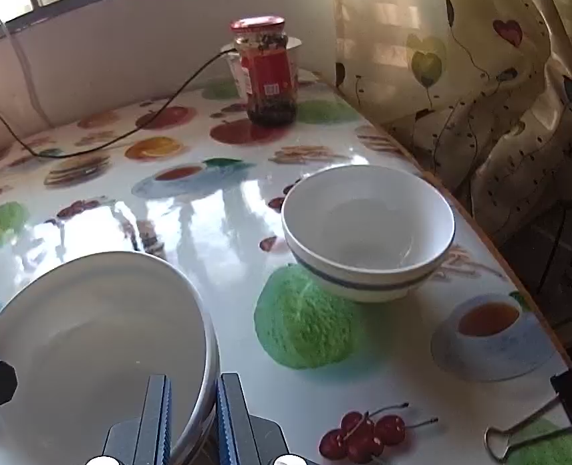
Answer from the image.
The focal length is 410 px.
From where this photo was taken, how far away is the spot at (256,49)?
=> 45.2 centimeters.
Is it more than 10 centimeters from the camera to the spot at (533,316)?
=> Yes.
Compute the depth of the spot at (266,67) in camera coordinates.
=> 46.7 centimeters.
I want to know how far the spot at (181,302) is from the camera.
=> 14.2 centimeters.
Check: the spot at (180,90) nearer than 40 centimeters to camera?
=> No.
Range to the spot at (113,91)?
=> 64.9 centimeters.
